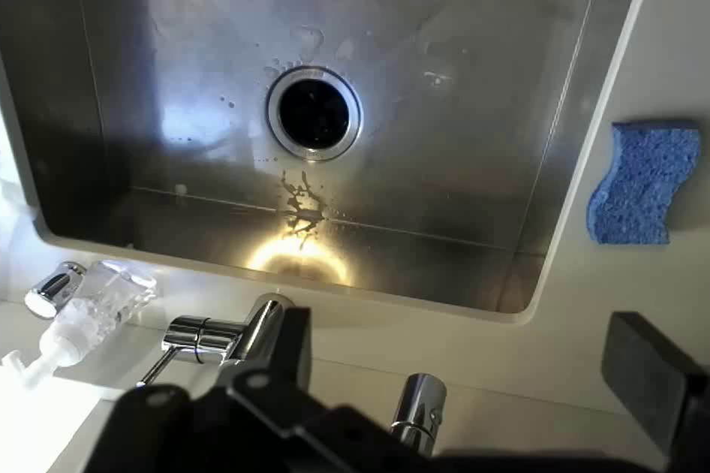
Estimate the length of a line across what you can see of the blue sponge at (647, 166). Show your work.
Actual span: about 10.6 cm
Opposite edges: (623, 243), (661, 122)
Span in the image = sqrt((661 - 623)^2 + (243 - 122)^2) = 127 px
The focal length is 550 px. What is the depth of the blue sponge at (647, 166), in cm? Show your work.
Distance from the camera = focal length * actual span / span in the image = 550 * 10.6 / 127 = 45.9 cm
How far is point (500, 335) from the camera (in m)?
0.598
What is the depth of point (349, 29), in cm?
61.4
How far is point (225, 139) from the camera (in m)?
0.713
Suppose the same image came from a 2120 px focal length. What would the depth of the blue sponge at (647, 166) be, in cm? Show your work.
Distance from the camera = focal length * actual span / span in the image = 2120 * 10.6 / 127 = 176.9 cm
